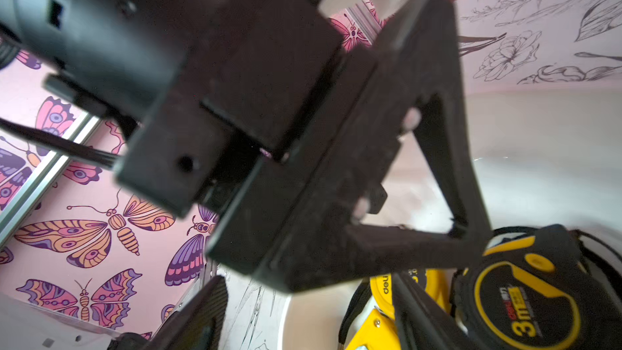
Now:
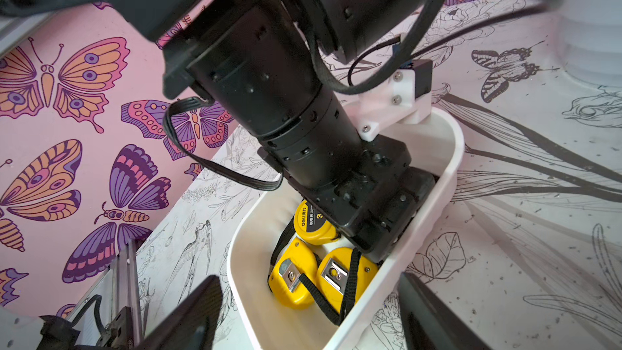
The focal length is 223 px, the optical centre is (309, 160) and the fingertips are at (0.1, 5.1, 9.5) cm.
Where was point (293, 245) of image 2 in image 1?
[370, 323]
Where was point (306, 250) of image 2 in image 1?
[391, 333]
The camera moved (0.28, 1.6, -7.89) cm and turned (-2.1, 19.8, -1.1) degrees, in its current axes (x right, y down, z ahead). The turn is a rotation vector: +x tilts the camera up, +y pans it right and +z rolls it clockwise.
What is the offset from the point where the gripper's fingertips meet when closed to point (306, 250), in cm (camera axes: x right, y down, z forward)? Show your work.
Match in image 1: (391, 333)
Lens distortion: small
Without the rotation = (391, 333) rotated by (2.1, -19.8, 1.1) degrees = (307, 311)
Shift in y = 311 − 250 = 61 px
Pixels from centre = 311 − 160 = 151 px
Depth = (focal length × move down − pixels from centre × move ahead) ÷ shift = (223 × 1.6 − 151 × (-7.89)) ÷ 61 = (356.8 − (-1191.39)) ÷ 61 = 1548.19 ÷ 61 = 25.4 cm
Right of the camera ≈ -0.3 cm
Down from the camera ≈ 9.5 cm
From the fingertips = (right, down, depth) − fingertips = (-0.3, 9.5, 25.4) − (0.1, 5.1, 9.5) = (-0.4, 4.4, 15.9) cm
Would closing now pinch that exact spot? no
